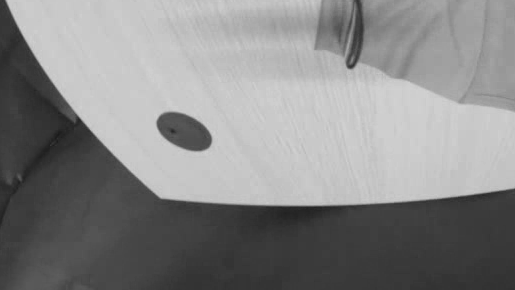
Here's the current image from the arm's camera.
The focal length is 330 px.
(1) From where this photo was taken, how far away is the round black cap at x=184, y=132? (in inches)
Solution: 11.4
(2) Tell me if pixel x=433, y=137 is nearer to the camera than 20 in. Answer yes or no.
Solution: yes
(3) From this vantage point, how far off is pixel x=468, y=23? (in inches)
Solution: 5.5
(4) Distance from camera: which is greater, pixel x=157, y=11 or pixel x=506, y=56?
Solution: pixel x=157, y=11
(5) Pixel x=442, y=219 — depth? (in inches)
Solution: 11.8
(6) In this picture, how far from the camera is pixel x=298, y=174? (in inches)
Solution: 12.0
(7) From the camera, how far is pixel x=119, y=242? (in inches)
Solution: 16.4
